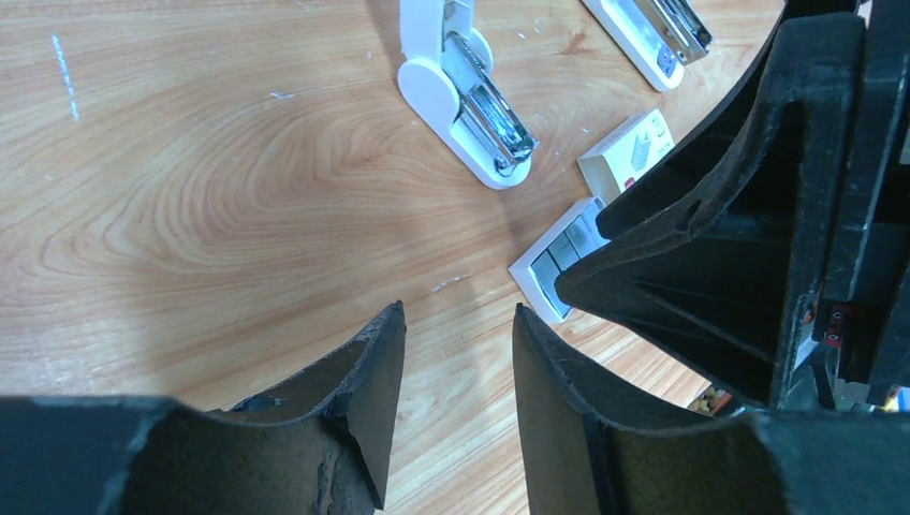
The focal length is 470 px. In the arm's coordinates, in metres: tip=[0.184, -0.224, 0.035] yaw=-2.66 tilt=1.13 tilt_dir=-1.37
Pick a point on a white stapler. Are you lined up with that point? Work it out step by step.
White stapler: pixel (450, 91)
Where the gripper would land if it went straight down: (420, 318)
Gap right in the picture ≈ -0.005 m, ignoring height (the point only appears right of the landing spot because of the viewpoint)
Gap up in the picture ≈ 0.077 m
Picture right, in the arm's axes = (cos(yaw), sin(yaw)) = (cos(-2.66), sin(-2.66)) = (-0.886, -0.463)
Picture up, in the arm's axes = (-sin(yaw), cos(yaw)) = (0.463, -0.886)
Move = gap right · picture right + gap up · picture up = -0.005 · (-0.886, -0.463) + 0.077 · (0.463, -0.886) = (0.040, -0.066) m
Target = tip + move = (0.184, -0.224) + (0.040, -0.066) = (0.224, -0.290) m
Length of the move = √(0.040² + (-0.066)²) = 0.077 m
Lined up (within 0.02 m)? 0.077 ≥ 0.02, so no
